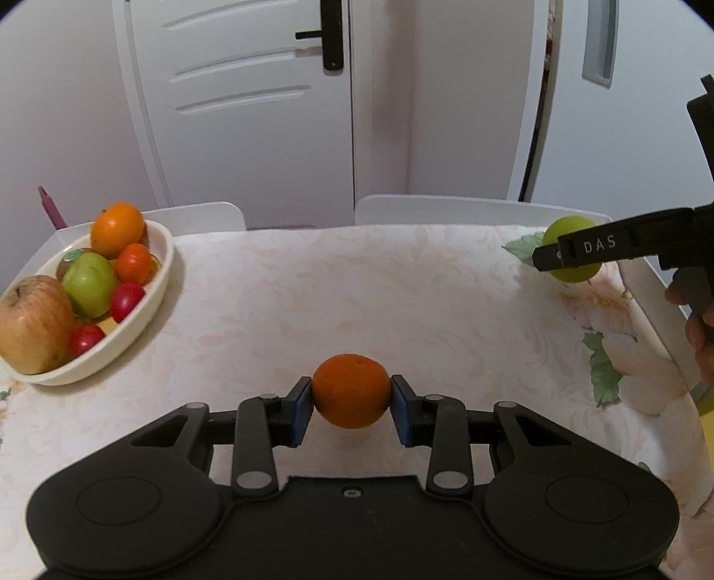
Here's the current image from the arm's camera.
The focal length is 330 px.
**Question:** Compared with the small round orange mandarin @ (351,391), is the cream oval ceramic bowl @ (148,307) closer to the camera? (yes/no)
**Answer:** no

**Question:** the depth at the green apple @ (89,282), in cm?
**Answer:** 19.5 cm

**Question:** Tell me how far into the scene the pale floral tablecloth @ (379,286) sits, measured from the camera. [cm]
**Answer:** 24.8 cm

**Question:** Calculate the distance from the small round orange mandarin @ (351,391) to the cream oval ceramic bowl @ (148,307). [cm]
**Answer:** 16.2 cm

